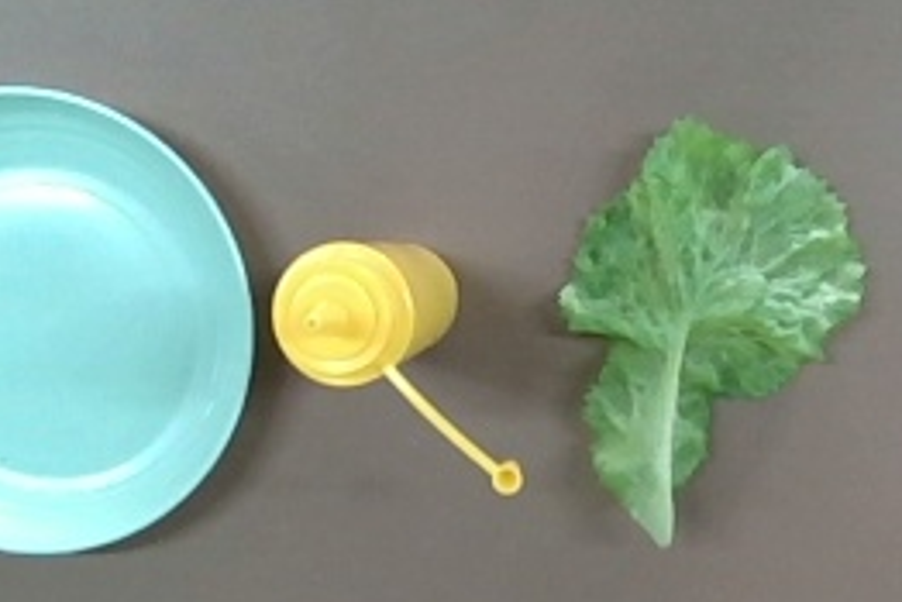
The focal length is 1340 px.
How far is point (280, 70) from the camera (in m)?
0.569
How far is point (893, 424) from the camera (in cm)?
58.1
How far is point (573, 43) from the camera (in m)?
0.563
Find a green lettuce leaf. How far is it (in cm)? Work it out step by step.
Pixel: (721, 273)
Opposite edges: (591, 427), (806, 168)
Apparent size = sqrt((806 - 591)^2 + (427 - 168)^2) = 337 px
Actual size ≈ 14.1 cm
Distance from the camera = focal length * actual size / apparent size = 1340 * 14.1 / 337 = 56.1 cm
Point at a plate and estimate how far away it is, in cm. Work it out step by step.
Pixel: (22, 283)
Opposite edges: (25, 87), (25, 552)
Apparent size = 552 - 87 = 465 px
Actual size ≈ 19.9 cm
Distance from the camera = focal length * actual size / apparent size = 1340 * 19.9 / 465 = 57.3 cm
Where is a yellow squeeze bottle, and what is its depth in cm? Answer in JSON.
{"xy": [359, 307], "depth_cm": 43.1}
